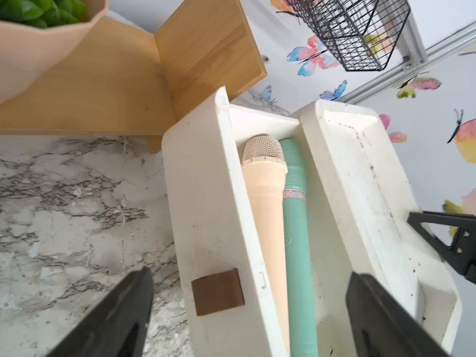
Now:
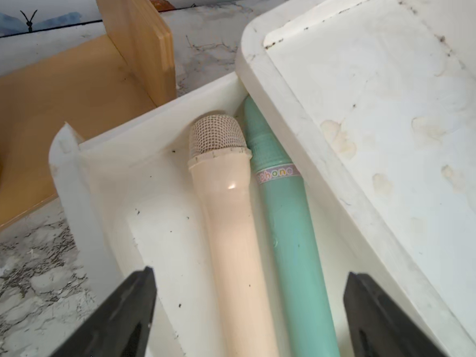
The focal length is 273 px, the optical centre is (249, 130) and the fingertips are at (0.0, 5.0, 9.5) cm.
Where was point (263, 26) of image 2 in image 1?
[324, 105]
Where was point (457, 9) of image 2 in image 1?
[383, 155]
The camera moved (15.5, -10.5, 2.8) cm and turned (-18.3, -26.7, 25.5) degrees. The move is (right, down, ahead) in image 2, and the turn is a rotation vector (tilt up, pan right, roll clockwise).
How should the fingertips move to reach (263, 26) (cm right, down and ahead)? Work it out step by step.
Match in image 1: (324, 105)
Lens distortion: small
Without the rotation = (324, 105) rotated by (18.3, 26.7, -25.5) degrees = (460, -92)
Shift in x = 460 - 263 = 197 px
Pixels from centre = 460 - 249 = 211 px
Depth = (focal length * move right - pixels from centre * move ahead) / shift = (273 * 15.5 - 211 * 2.8) / 197 = (4231.5 - 590.8) / 197 = 3640.7 / 197 = 18.5 cm
Right of the camera ≈ 1.0 cm
Down from the camera ≈ -6.6 cm
From the fingertips = (right, down, depth) - fingertips = (1.0, -6.6, 18.5) - (0.0, 5.0, 9.5) = (1.0, -11.6, 9.0) cm
Would the fingertips close on that exact spot? no
